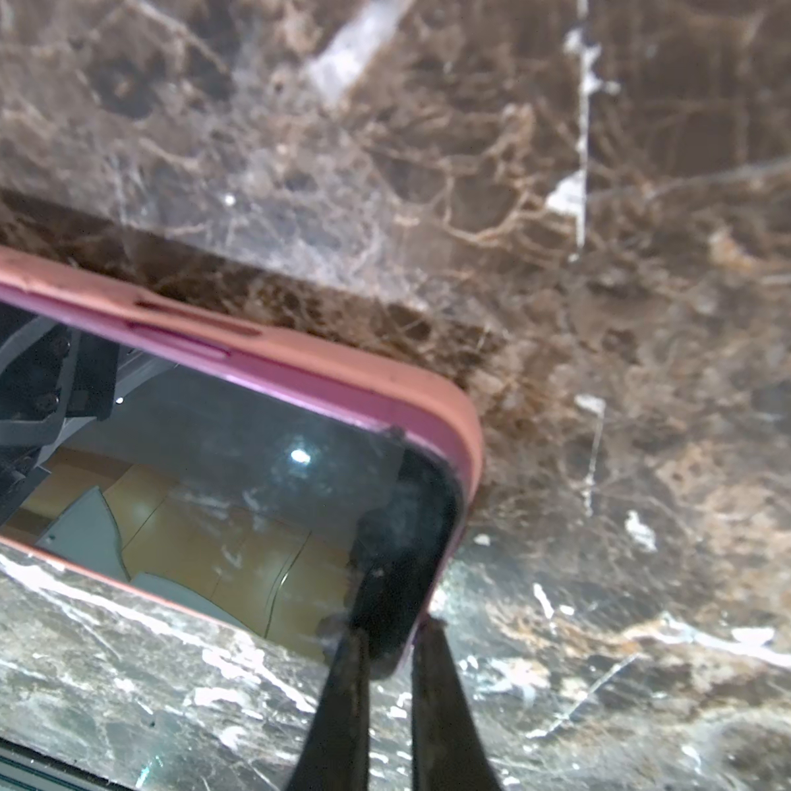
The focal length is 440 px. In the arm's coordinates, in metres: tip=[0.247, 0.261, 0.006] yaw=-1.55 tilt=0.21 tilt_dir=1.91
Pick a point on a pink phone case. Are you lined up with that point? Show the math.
Pink phone case: pixel (362, 388)
Spot straight below the gripper: (386, 644)
Offset right in the picture ≈ -0.005 m
Offset up in the picture ≈ 0.057 m
Picture right, in the arm's axes = (cos(yaw), sin(yaw)) = (cos(-1.55), sin(-1.55)) = (0.021, -1.000)
Picture up, in the arm's axes = (-sin(yaw), cos(yaw)) = (1.000, 0.021)
Move = offset right × picture right + offset up × picture up = -0.005 × (0.021, -1.000) + 0.057 × (1.000, 0.021) = (0.057, 0.006) m
Target = tip + move = (0.247, 0.261) + (0.057, 0.006) = (0.304, 0.267) m
Length of the move = √(0.057² + 0.006²) = 0.057 m
Lined up (within 0.02 m)? 0.057 ≥ 0.02, so no
